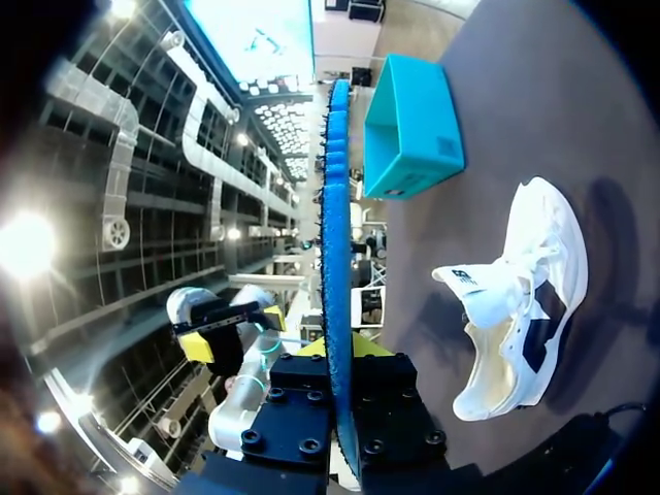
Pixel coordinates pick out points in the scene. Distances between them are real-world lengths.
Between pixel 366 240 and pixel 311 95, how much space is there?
516.9 centimetres

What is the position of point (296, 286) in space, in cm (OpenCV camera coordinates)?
(-136.8, 92.7, 605.1)

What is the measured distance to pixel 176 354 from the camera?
3619 millimetres

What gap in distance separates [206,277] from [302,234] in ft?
11.129

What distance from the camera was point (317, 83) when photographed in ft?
16.585

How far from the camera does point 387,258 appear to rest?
95.3cm

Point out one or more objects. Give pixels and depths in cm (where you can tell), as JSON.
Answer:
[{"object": "shoe", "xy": [521, 299], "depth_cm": 14.4}, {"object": "insole", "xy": [335, 249]}]

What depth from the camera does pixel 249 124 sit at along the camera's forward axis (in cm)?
604.6

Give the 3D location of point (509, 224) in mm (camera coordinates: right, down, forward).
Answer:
(198, -35, 204)

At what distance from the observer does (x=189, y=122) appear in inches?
133.62

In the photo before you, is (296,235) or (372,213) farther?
(296,235)

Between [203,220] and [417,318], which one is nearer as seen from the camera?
[417,318]

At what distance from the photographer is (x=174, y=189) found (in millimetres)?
3792

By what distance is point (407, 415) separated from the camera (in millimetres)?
54

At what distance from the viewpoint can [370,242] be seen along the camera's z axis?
358.4 centimetres

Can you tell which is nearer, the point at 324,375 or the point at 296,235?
the point at 324,375

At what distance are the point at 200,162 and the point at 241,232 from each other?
9.726 feet

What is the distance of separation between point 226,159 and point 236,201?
56.04 inches
